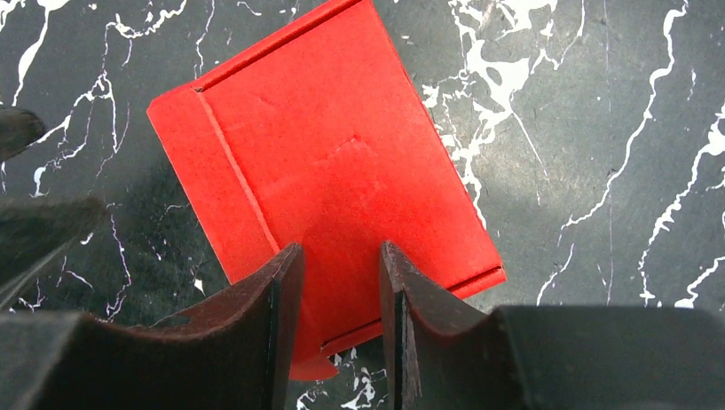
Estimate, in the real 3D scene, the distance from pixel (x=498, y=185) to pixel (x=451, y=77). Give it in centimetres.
5.2
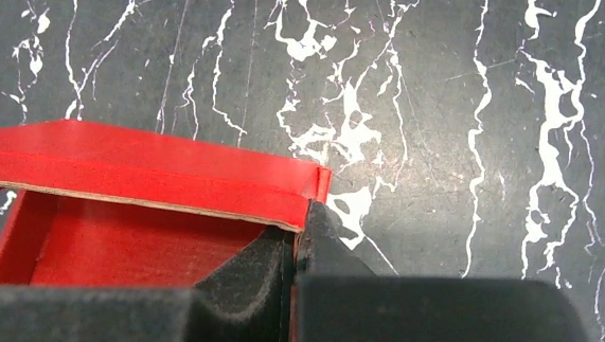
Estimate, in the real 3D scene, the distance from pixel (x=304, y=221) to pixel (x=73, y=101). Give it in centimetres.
16.9
